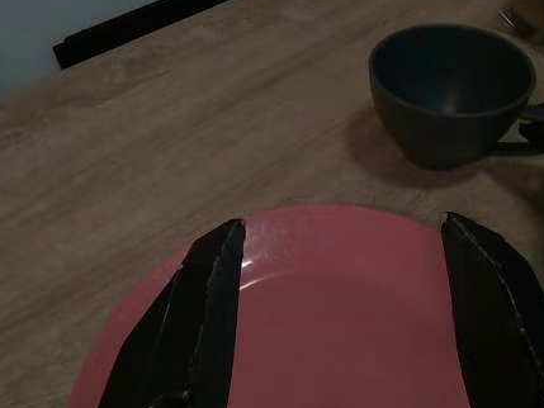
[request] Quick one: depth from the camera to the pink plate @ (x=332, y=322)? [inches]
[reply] 10
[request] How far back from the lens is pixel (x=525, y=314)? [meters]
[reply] 0.07
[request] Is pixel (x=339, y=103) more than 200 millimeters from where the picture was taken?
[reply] Yep.
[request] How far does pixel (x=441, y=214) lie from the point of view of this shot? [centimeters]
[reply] 31
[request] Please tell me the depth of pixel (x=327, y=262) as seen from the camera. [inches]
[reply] 11
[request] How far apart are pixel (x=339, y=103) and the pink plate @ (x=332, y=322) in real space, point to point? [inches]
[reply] 8
